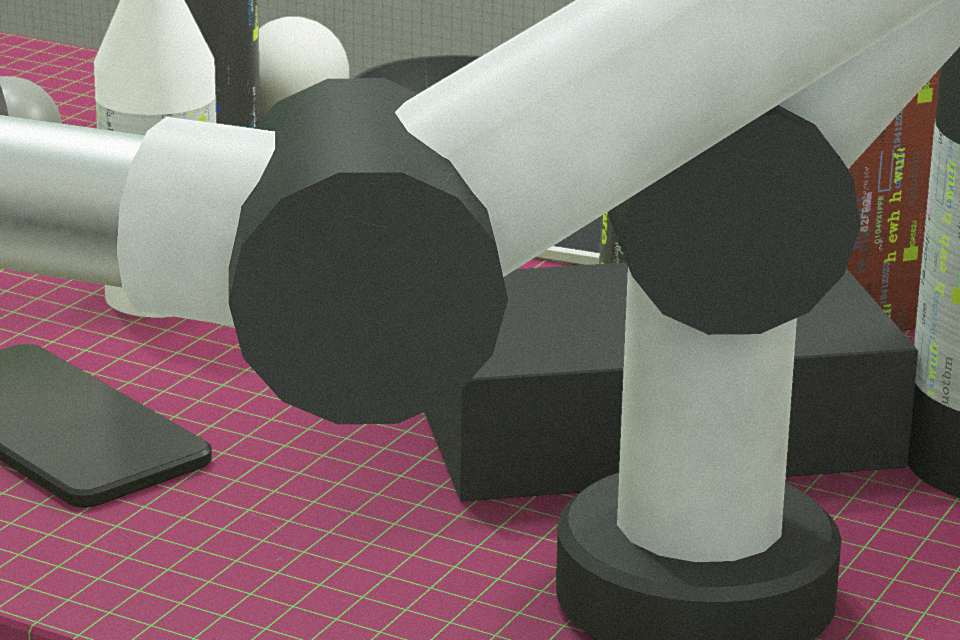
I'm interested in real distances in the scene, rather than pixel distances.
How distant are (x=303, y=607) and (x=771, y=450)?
193 millimetres

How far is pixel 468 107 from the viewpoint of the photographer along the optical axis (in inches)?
30.51

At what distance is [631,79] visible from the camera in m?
0.783

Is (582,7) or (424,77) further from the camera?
(424,77)

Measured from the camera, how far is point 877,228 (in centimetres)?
119.4

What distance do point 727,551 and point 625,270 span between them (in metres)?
0.237

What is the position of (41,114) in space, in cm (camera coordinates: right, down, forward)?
(-24.3, -11.4, 137.2)

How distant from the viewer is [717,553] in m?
0.932

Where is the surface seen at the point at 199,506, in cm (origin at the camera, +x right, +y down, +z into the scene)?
(-11.8, 7.9, 104.3)

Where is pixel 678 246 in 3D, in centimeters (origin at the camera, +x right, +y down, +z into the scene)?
(6.9, -2.6, 86.6)

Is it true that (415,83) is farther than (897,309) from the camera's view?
Yes

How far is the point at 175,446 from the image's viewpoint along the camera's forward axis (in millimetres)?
1076

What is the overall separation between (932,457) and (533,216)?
1.152ft

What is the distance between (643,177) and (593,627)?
215 mm

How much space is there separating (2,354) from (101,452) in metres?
0.118

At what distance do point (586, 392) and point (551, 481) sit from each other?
0.043 m

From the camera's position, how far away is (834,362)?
1.058m

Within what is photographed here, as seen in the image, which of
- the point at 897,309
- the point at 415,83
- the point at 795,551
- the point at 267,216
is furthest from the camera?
the point at 415,83

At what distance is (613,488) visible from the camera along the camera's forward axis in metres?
0.988

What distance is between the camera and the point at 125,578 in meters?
0.985

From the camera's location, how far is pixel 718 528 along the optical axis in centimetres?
92.8

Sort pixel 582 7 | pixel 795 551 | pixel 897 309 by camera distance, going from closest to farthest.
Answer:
pixel 582 7
pixel 795 551
pixel 897 309

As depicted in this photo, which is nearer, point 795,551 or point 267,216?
point 267,216
